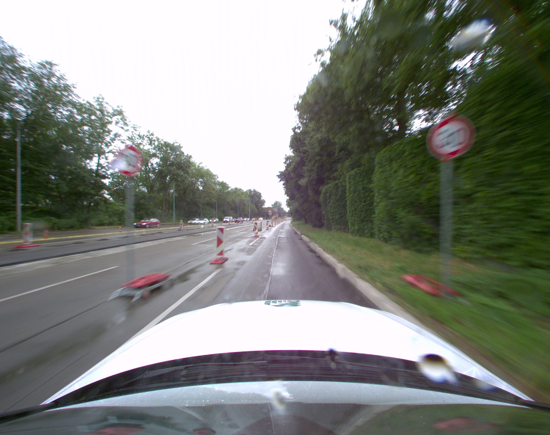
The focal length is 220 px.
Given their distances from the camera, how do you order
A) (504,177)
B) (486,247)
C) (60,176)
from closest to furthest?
(504,177) → (486,247) → (60,176)

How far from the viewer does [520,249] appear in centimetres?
440

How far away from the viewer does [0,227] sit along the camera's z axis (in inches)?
749

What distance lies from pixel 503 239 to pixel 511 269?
0.69 meters

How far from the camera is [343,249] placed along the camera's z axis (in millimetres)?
8482

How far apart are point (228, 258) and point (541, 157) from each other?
8473mm

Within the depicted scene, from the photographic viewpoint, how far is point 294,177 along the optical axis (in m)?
29.1

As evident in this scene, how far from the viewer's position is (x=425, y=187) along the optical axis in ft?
25.6

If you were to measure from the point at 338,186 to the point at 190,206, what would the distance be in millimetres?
47747

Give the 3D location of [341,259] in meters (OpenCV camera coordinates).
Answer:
(2.10, 1.31, 6.85)

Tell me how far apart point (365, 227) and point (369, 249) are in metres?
5.82

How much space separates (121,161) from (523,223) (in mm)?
8168

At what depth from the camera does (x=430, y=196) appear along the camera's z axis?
8.00 meters

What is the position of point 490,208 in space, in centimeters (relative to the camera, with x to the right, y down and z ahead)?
(486, -20, 482)

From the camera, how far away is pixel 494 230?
4900 millimetres

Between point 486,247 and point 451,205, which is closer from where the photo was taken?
point 486,247

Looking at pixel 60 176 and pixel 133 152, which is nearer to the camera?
pixel 133 152

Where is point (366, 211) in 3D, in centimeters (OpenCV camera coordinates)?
(558, -36, 1314)

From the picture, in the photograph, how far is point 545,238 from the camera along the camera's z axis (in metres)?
4.09

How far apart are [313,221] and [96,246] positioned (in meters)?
21.7

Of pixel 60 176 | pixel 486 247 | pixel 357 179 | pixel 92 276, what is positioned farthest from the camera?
pixel 60 176

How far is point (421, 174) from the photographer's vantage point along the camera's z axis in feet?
26.9

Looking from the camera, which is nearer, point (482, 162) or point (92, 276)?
point (482, 162)
